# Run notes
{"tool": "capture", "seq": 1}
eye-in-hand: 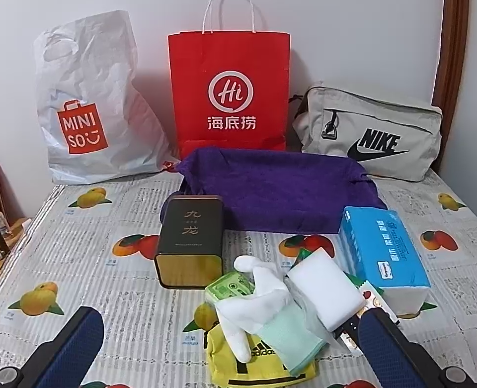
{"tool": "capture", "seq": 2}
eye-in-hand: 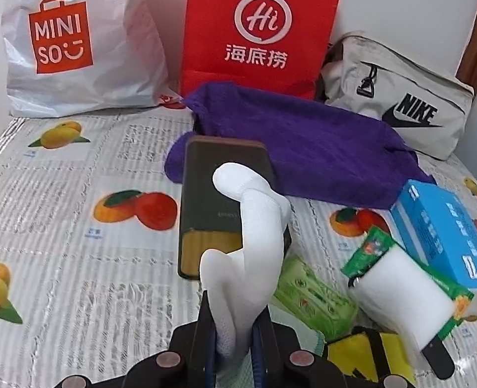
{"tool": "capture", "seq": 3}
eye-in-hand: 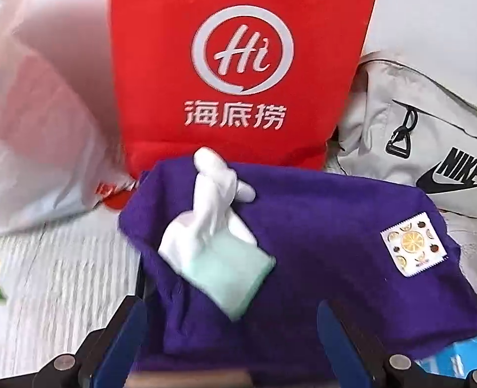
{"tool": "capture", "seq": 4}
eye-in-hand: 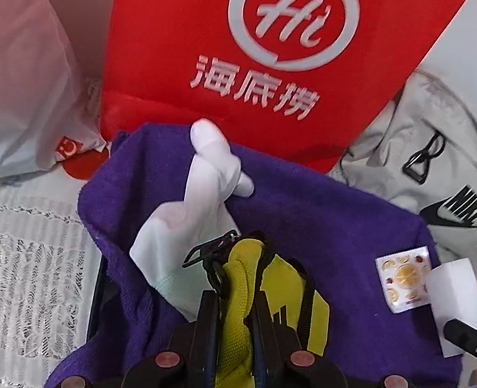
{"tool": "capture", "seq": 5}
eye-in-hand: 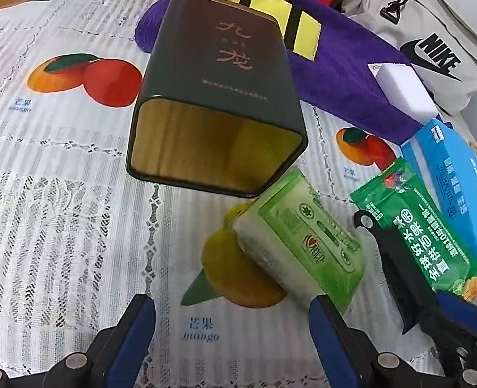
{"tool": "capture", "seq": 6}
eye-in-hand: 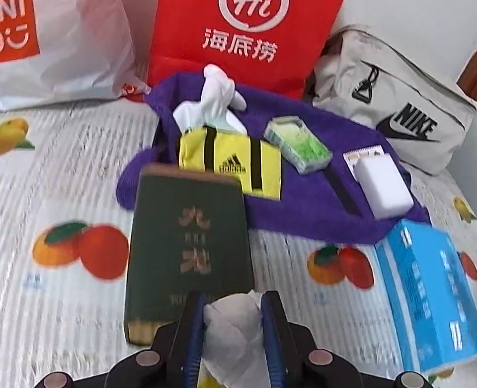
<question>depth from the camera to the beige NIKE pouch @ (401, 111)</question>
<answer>It's 0.43 m away.</answer>
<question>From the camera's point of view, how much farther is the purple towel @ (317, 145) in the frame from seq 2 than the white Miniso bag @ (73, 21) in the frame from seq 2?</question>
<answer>The gap is 0.15 m.</answer>
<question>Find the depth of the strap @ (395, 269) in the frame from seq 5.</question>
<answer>The strap @ (395, 269) in the frame from seq 5 sits about 0.19 m away.</answer>
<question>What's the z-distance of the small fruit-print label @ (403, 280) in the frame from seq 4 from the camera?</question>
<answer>Roughly 0.28 m from the viewpoint.</answer>
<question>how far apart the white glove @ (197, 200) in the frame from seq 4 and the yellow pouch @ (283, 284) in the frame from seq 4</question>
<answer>It's about 0.07 m.</answer>
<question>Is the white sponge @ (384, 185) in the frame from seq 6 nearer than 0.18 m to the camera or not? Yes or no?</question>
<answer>no</answer>
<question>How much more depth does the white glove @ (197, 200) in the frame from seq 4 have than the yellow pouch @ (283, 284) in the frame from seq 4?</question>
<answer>The gap is 0.04 m.</answer>
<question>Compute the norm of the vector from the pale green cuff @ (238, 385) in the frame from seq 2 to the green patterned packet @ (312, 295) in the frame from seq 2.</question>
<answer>Looks like 0.12 m.</answer>
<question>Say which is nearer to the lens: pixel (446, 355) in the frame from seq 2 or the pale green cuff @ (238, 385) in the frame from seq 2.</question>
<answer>Going with the pale green cuff @ (238, 385) in the frame from seq 2.</answer>
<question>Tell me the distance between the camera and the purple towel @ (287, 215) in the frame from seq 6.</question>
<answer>About 0.28 m.</answer>
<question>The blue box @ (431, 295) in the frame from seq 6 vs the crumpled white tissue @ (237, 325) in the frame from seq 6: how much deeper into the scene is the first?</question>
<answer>By about 0.12 m.</answer>
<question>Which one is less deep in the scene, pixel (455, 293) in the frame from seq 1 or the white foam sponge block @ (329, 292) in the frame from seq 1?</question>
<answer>That would be the white foam sponge block @ (329, 292) in the frame from seq 1.</answer>
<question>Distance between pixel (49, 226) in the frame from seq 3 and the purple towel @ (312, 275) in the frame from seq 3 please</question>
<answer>0.27 m</answer>
